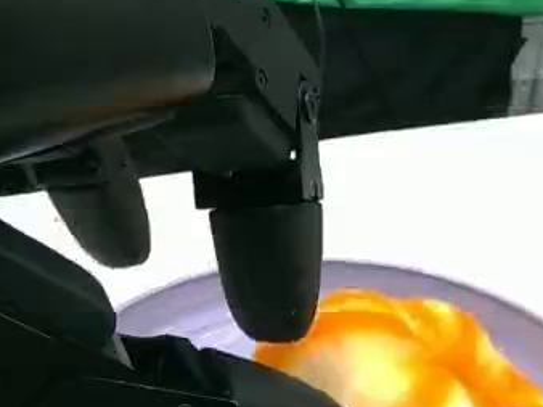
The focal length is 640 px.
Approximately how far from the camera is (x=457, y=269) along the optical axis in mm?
346

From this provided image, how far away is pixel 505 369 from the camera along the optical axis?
21.4 cm

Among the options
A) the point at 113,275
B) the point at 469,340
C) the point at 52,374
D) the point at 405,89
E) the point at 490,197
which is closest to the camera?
the point at 52,374

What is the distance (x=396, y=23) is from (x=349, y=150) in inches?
15.12

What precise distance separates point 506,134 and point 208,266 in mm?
320

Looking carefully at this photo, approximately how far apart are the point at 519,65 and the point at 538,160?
0.456 metres

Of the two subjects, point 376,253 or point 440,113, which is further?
point 440,113

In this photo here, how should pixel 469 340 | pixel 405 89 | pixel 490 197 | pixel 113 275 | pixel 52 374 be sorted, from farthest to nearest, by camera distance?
pixel 405 89
pixel 490 197
pixel 113 275
pixel 469 340
pixel 52 374

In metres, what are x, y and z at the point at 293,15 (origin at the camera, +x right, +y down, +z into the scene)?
(0.025, -0.227, 0.796)

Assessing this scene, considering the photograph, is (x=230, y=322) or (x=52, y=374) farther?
(x=230, y=322)

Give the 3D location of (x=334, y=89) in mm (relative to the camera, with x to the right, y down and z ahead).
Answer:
(80, -146, 841)

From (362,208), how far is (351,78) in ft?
1.500

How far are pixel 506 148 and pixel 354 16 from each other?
14.06 inches

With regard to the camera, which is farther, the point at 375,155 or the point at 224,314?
the point at 375,155

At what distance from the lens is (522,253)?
0.363 meters

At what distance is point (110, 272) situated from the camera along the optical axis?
0.338 m

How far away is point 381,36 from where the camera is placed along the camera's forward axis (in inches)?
32.86

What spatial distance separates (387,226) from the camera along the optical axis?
393mm

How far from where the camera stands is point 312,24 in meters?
0.804

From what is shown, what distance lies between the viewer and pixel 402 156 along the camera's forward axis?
502 mm

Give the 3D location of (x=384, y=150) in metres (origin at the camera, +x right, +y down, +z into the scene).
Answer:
(0.088, -0.041, 0.512)

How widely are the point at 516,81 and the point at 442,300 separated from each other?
0.727 m

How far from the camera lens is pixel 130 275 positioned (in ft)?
1.107
